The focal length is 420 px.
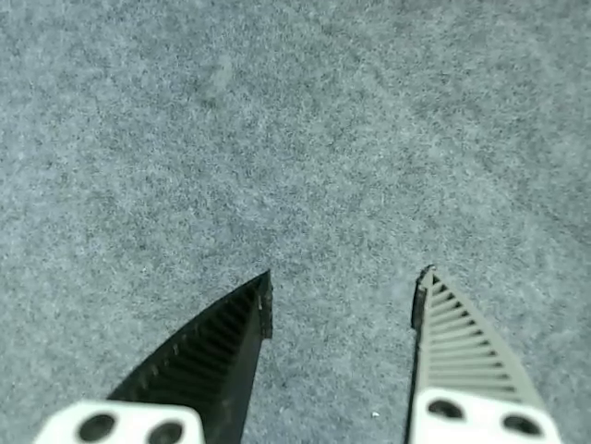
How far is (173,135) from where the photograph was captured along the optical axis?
0.196 metres

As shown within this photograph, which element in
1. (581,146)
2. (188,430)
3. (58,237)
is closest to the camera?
(188,430)

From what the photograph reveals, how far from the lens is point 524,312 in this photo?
186 mm

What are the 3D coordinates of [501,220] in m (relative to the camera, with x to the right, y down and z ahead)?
(0.092, -0.001, 0.185)

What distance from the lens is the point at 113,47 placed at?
0.194 metres

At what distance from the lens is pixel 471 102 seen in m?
0.184

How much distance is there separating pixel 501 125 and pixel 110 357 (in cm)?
21.1

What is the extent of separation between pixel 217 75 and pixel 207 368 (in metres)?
0.142

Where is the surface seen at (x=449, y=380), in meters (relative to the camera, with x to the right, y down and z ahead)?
(0.030, 0.031, 0.083)

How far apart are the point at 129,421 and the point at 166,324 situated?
133mm

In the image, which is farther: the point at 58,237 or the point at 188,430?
the point at 58,237

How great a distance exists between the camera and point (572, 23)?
178mm

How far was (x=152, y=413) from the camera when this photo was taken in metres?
0.074

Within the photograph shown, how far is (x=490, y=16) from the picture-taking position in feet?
0.594

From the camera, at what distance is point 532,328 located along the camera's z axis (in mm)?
186

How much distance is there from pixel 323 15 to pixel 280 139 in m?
0.058

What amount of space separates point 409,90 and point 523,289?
101 mm

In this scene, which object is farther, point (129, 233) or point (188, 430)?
point (129, 233)

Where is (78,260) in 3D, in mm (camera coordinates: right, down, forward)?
(-104, 18, 202)

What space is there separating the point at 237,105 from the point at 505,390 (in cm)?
15.6

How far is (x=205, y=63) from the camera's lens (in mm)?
192

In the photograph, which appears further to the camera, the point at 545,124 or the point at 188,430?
the point at 545,124

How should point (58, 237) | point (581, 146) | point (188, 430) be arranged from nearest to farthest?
1. point (188, 430)
2. point (581, 146)
3. point (58, 237)
